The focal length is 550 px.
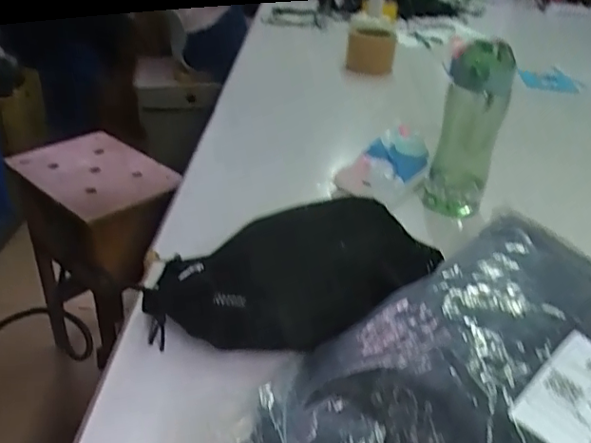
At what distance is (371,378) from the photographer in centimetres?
36.6

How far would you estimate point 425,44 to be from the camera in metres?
1.408

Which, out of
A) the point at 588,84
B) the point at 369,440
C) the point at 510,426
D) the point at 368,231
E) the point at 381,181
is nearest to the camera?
the point at 510,426

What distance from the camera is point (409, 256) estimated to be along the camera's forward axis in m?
0.556

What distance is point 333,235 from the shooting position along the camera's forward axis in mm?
506

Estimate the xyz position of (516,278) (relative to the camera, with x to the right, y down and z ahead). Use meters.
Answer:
(0.169, 0.043, 0.425)

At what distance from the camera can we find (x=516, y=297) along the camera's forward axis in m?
0.402

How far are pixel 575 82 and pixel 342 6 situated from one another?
2.957 ft

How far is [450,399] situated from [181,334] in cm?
24.3

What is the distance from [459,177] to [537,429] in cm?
46.9

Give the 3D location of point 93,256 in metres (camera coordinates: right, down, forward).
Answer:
(-0.428, 0.074, 1.176)

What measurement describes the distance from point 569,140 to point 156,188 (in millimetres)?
818

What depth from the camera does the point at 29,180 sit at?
3.685 ft

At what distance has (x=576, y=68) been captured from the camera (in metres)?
1.247

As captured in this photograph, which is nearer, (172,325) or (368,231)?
(172,325)

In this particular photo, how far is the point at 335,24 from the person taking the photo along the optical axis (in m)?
1.688

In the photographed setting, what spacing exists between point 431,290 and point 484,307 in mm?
48

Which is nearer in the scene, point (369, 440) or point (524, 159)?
point (369, 440)

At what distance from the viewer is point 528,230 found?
497 mm

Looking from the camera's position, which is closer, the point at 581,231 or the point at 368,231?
the point at 368,231

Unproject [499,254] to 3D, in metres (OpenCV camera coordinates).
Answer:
(0.170, 0.027, 0.463)

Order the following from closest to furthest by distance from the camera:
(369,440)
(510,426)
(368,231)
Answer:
(510,426) < (369,440) < (368,231)

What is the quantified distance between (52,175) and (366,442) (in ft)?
3.466
